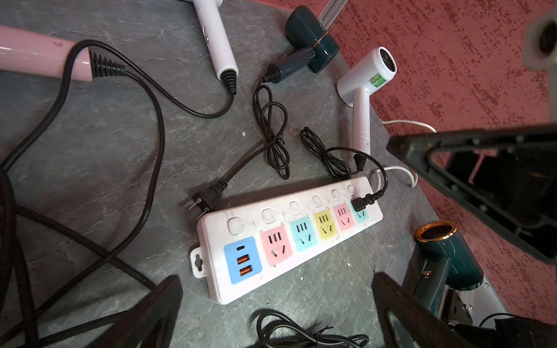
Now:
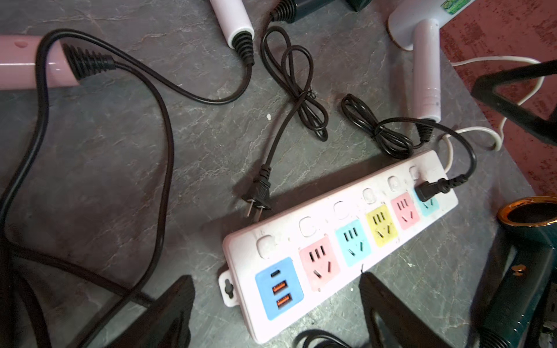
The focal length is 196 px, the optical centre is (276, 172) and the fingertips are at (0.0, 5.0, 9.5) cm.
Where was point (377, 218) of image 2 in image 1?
[322, 218]
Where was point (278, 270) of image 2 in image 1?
[243, 245]
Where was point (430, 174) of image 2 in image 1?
[362, 192]
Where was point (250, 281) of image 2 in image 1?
[219, 250]
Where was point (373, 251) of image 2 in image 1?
[318, 243]
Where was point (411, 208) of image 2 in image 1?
[348, 215]
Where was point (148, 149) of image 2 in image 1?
[141, 141]
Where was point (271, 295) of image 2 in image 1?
[235, 264]
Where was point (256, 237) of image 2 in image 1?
[227, 217]
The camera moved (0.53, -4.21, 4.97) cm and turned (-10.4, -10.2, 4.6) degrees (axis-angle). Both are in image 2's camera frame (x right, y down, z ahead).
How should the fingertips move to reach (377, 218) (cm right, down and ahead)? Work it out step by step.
In image 1: (322, 218)
Lens distortion: small
With the camera's turn undone = (322, 218) rotated by (10.4, 10.2, -4.6) degrees = (362, 178)
Parallax in y = 178 − 218 = -40 px
Pixels from centre = 178 − 172 = 6 px
Depth = (focal length × move down − pixels from centre × move ahead) / parallax = (196 × (-4.21) − 6 × 4.97) / (-40) = (-825.16 − 29.82) / (-40) = -854.98 / (-40) = 21.4 cm
Right of the camera ≈ 11.1 cm
Down from the camera ≈ 4.7 cm
From the fingertips = (right, down, depth) − fingertips = (11.1, 4.7, 21.4) − (0.0, 5.0, 9.5) = (11.1, -0.3, 11.9) cm
Would closing now pinch that exact spot? no
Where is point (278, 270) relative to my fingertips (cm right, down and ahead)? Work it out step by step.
In image 1: (243, 245)
Lens distortion: small
With the camera's turn undone = (243, 245) rotated by (10.4, 10.2, -4.6) degrees = (283, 207)
Parallax in y = 207 − 270 = -63 px
Pixels from centre = 207 − 172 = 35 px
Depth = (focal length × move down − pixels from centre × move ahead) / parallax = (196 × (-4.21) − 35 × 4.97) / (-63) = (-825.16 − 173.95) / (-63) = -999.11 / (-63) = 15.9 cm
Right of the camera ≈ 0.2 cm
Down from the camera ≈ 7.4 cm
From the fingertips = (right, down, depth) − fingertips = (0.2, 7.4, 15.9) − (0.0, 5.0, 9.5) = (0.2, 2.4, 6.4) cm
Would closing now pinch that exact spot? no
